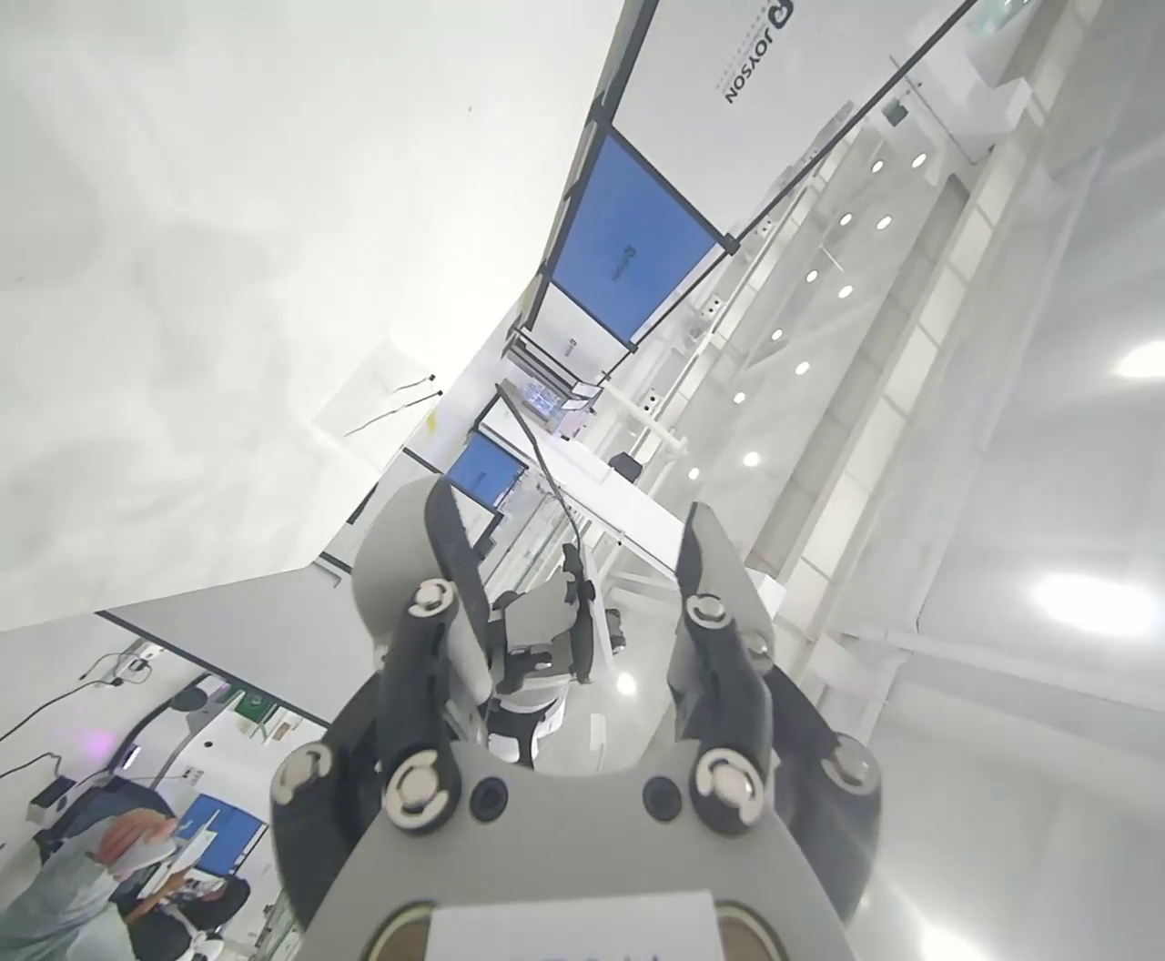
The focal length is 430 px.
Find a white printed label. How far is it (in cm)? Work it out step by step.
Position in the image: (644, 925)
Endpoints: (430, 926), (716, 926)
Size in pixels = 716 - 430 = 286 px
Real size ≈ 3.3 cm
Depth = focal length * real size / size in pixels = 430 * 3.3 / 286 = 5.0 cm
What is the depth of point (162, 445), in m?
0.22
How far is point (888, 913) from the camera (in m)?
2.03
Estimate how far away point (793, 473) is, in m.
3.63
